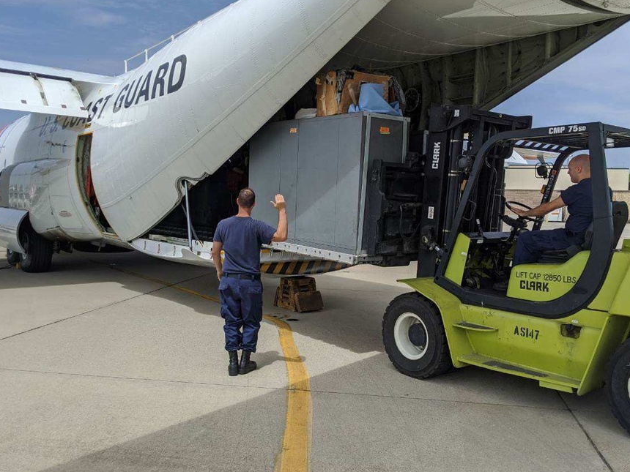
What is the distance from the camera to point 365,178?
578cm

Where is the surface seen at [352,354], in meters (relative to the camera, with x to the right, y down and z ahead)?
(0.42, 1.33, 6.23)

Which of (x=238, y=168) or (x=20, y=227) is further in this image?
(x=20, y=227)

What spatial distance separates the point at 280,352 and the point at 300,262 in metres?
2.01

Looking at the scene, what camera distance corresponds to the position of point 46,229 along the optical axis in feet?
36.4

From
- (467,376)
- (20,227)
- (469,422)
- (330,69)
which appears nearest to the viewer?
(469,422)

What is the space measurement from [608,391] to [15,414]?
4.58m

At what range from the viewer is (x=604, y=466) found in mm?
3768

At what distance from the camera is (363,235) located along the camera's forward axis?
19.1 feet

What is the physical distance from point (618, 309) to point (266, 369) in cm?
327

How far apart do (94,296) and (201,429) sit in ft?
18.6

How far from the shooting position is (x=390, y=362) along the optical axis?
5938mm

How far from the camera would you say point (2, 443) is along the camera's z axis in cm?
390

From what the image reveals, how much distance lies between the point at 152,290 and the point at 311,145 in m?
4.76

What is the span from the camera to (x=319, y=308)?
8380 mm

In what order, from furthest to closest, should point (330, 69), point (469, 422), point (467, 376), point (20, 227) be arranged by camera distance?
1. point (20, 227)
2. point (330, 69)
3. point (467, 376)
4. point (469, 422)

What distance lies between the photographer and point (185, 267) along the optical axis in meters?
12.5

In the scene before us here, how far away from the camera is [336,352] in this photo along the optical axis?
6.30m

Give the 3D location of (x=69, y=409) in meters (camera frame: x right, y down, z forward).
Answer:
(-1.98, 1.40, 4.52)

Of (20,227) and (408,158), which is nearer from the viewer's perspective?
(408,158)

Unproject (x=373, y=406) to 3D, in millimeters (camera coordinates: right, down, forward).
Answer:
(501, 1448, 4719)

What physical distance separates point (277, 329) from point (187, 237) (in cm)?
243

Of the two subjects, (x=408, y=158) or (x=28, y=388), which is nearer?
(x=28, y=388)
